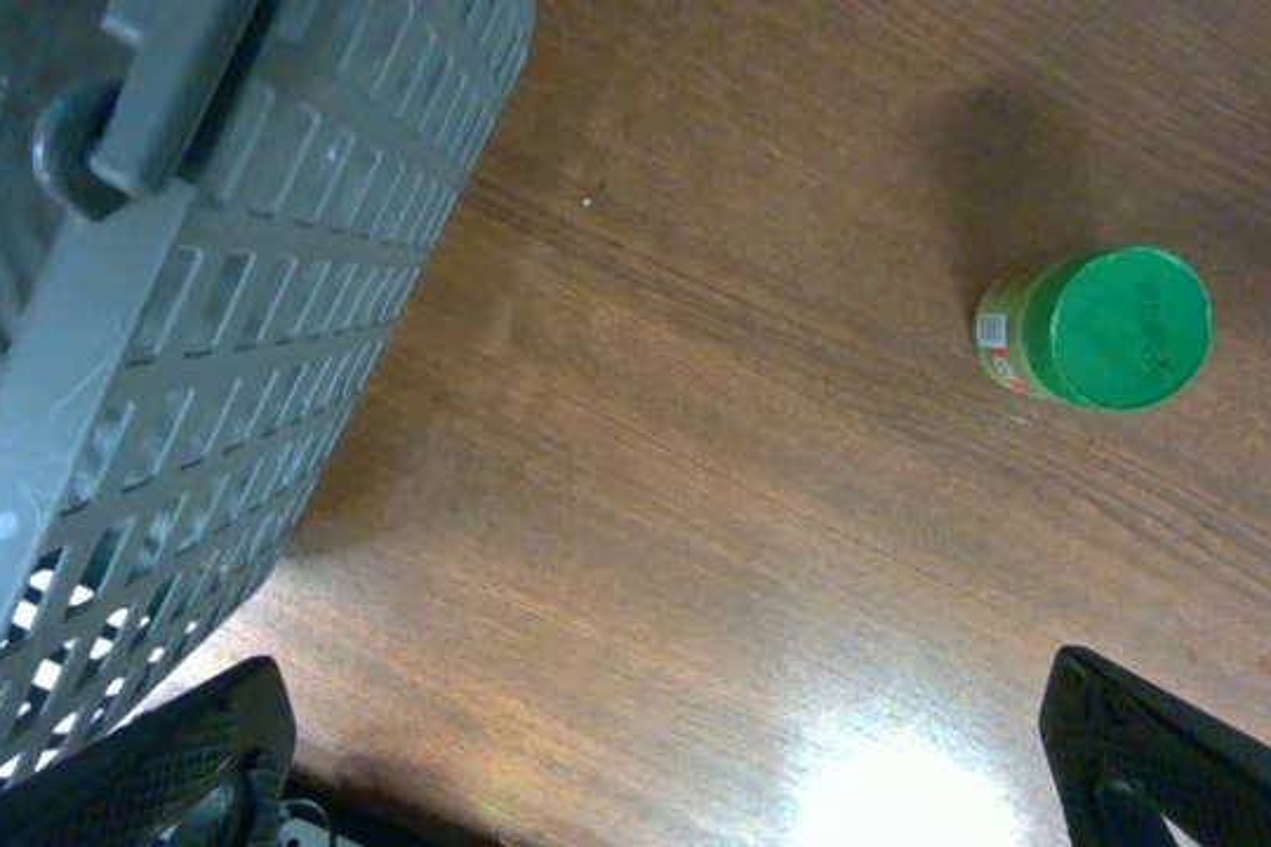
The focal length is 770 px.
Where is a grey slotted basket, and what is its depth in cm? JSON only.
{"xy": [217, 302], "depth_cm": 18.3}
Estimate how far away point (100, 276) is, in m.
0.146
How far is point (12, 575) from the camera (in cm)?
15.8
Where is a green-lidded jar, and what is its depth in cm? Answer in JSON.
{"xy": [1098, 328], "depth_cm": 30.4}
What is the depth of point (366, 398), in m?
0.396
